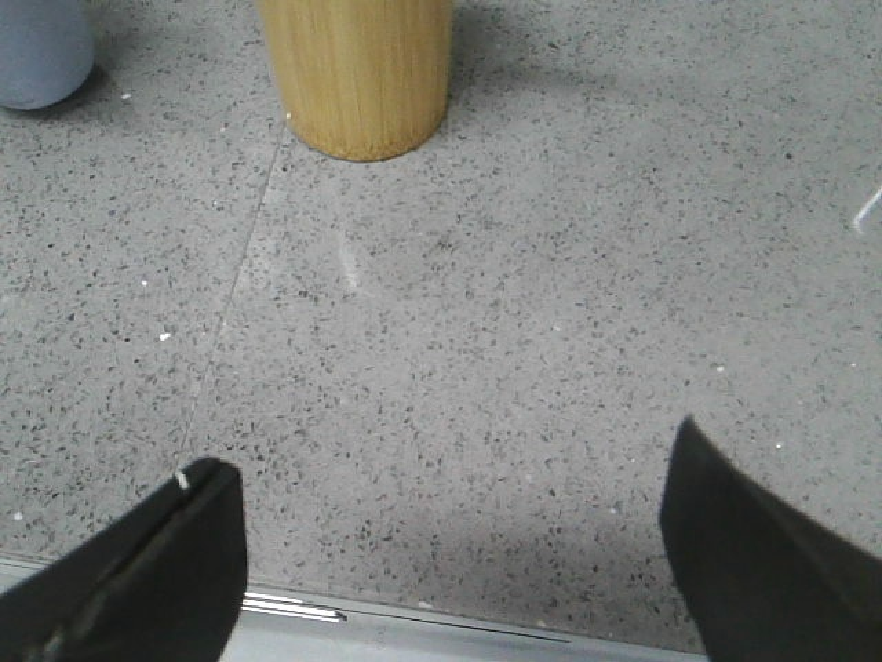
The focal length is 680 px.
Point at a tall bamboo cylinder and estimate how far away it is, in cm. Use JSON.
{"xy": [360, 65], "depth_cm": 26.4}
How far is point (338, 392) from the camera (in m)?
0.263
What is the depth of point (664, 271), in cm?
29.0
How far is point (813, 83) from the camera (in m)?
0.342
